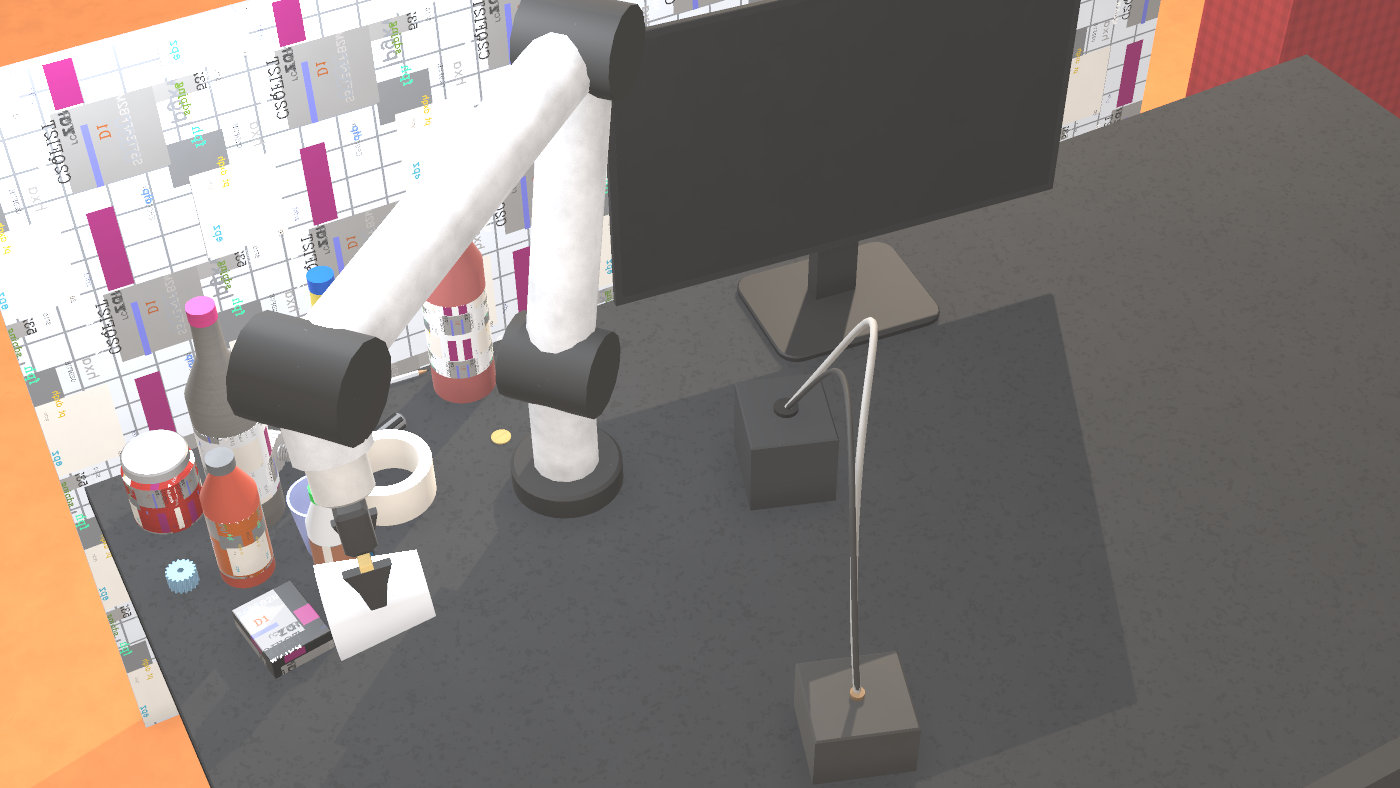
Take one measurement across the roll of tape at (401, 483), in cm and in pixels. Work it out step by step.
Real size ≈ 11.0 cm
Endpoints: (401, 430), (401, 523)
Apparent size = 523 - 430 = 93 px
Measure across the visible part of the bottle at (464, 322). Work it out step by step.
Real size ≈ 7.5 cm
Endpoints: (425, 327), (489, 319)
Apparent size = √((489 - 425)² + (327 - 319)²) = 64 px
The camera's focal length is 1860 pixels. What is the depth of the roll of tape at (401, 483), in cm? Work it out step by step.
Depth = focal length · real size / apparent size = 1860 · 11.0 / 93 = 220.0 cm
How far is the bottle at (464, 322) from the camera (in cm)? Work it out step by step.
Depth = focal length · real size / apparent size = 1860 · 7.5 / 64 = 218.0 cm
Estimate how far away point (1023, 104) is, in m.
2.243
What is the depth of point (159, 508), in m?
2.030
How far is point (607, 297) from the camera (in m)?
2.820
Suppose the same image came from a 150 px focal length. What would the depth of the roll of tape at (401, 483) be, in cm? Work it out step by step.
Depth = focal length · real size / apparent size = 150 · 11.0 / 93 = 17.7 cm
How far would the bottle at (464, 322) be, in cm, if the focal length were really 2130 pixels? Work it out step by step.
Depth = focal length · real size / apparent size = 2130 · 7.5 / 64 = 249.6 cm
